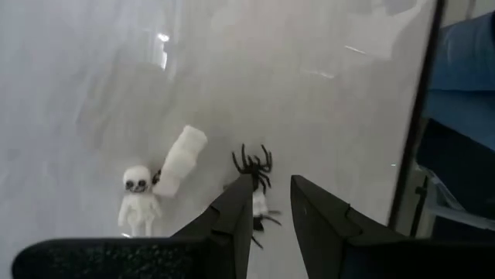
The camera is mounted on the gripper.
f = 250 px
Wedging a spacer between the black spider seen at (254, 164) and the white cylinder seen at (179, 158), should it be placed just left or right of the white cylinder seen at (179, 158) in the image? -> right
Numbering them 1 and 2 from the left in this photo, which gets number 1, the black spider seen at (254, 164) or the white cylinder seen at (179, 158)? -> the white cylinder
